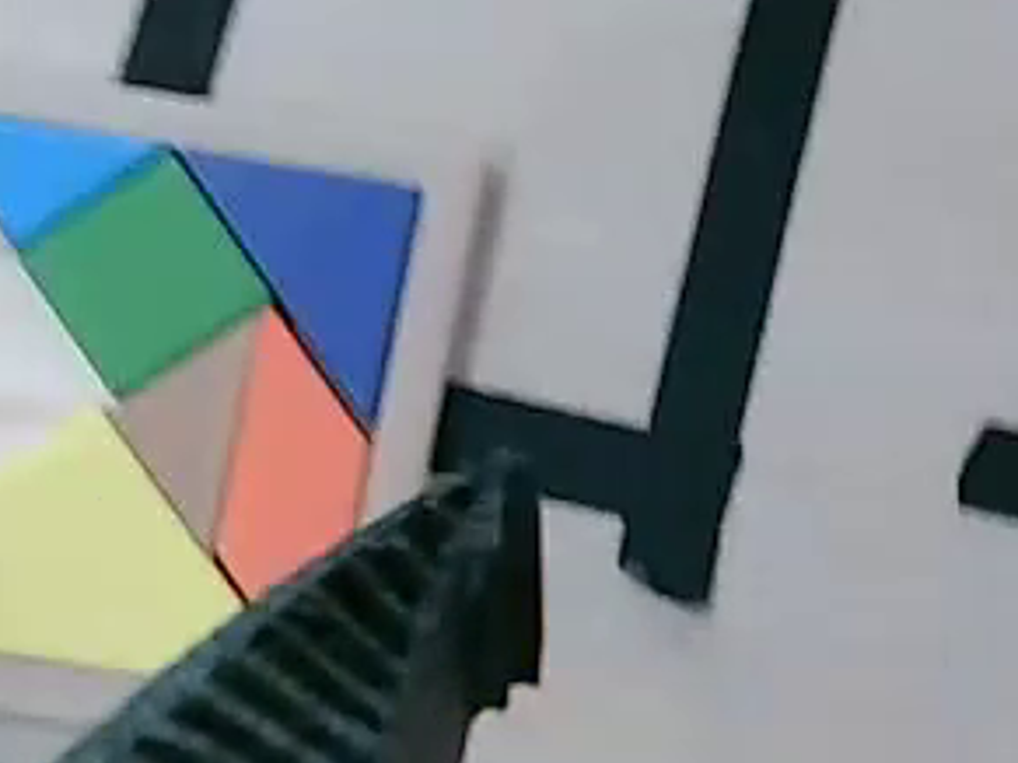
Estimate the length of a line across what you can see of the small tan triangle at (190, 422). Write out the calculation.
Physical span ≈ 2.2 cm
Opposite edges: (121, 408), (237, 432)
Apparent span = √((237 - 121)² + (432 - 408)²) = 118 px
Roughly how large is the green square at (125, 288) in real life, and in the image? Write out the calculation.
Physical span ≈ 3.3 cm
Opposite edges: (69, 327), (219, 224)
Apparent span = √((219 - 69)² + (327 - 224)²) = 182 px
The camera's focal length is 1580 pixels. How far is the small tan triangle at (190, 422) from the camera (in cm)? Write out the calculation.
Depth = focal length · physical span / apparent span = 1580 · 2.2 / 118 = 29.5 cm
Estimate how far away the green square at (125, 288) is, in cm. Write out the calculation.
Depth = focal length · physical span / apparent span = 1580 · 3.3 / 182 = 28.6 cm
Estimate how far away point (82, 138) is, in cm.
30.0
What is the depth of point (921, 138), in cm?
31.2
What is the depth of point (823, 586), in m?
0.308
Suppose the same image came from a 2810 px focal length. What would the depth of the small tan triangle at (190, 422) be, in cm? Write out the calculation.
Depth = focal length · physical span / apparent span = 2810 · 2.2 / 118 = 52.4 cm
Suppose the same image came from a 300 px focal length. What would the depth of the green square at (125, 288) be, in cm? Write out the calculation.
Depth = focal length · physical span / apparent span = 300 · 3.3 / 182 = 5.4 cm
